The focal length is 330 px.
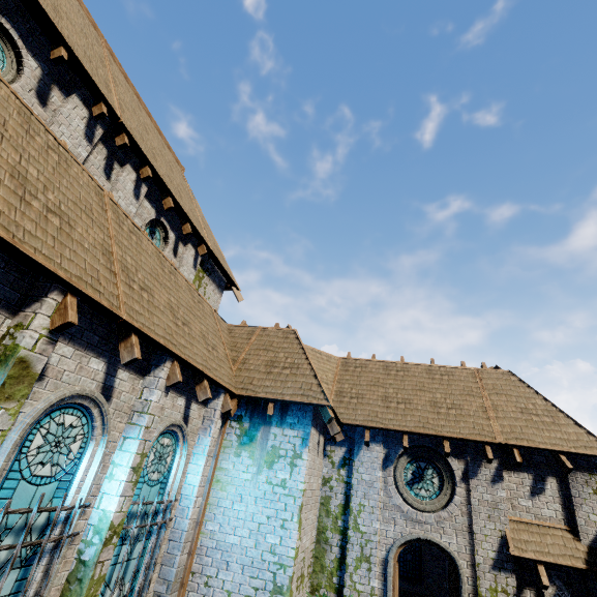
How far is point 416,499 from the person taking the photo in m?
11.1

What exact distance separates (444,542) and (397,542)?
4.68ft

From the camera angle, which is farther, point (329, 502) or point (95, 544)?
point (329, 502)

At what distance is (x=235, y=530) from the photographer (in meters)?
9.18

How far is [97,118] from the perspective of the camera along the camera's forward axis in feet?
28.4

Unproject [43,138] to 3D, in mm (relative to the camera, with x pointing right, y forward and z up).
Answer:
(-4723, 6236, 2982)

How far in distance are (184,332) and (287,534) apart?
6.00 meters

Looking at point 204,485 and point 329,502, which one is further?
point 329,502

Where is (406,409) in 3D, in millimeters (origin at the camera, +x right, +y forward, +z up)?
(4111, 12569, -4217)

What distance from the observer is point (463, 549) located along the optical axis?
10.2 m

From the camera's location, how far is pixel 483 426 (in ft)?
37.8

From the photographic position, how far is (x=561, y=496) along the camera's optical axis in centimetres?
1035

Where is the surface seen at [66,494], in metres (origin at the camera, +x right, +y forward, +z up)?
(-3.60, 5.28, -3.04)

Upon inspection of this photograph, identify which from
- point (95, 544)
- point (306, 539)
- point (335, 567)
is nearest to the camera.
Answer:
point (95, 544)

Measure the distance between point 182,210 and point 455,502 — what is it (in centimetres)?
1377

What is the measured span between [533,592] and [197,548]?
9.66m

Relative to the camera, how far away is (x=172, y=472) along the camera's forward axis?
27.8 feet

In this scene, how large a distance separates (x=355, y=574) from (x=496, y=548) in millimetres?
4341

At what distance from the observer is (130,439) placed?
6.63 meters

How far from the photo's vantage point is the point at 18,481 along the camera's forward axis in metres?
4.93

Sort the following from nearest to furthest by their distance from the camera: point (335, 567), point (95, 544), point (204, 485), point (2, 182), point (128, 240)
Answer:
point (2, 182), point (95, 544), point (128, 240), point (204, 485), point (335, 567)

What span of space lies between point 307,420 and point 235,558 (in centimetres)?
391

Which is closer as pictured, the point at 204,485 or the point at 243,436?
the point at 204,485
